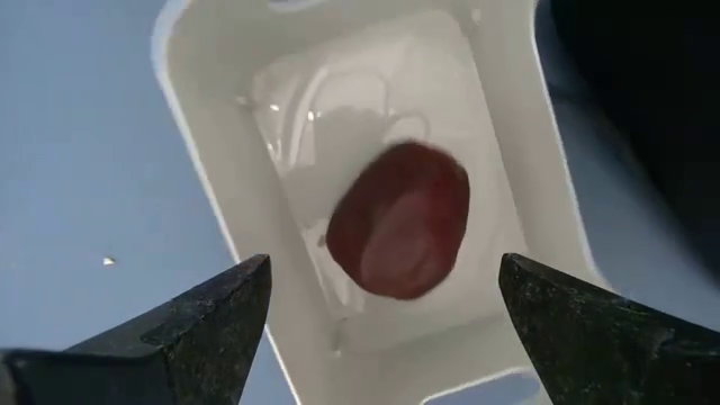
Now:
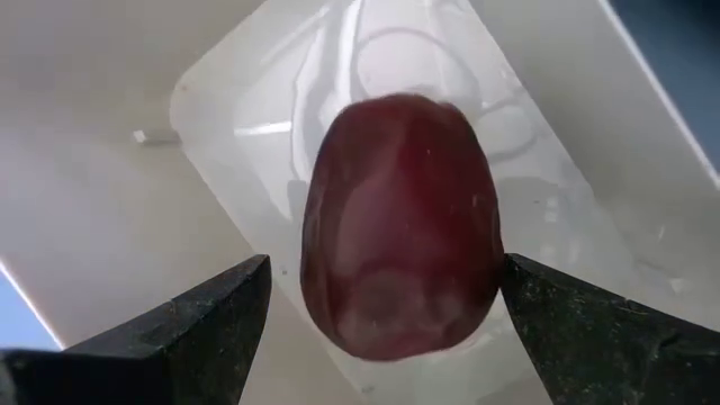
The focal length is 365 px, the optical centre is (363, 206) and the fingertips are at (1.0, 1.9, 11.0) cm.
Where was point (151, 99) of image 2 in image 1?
[244, 76]
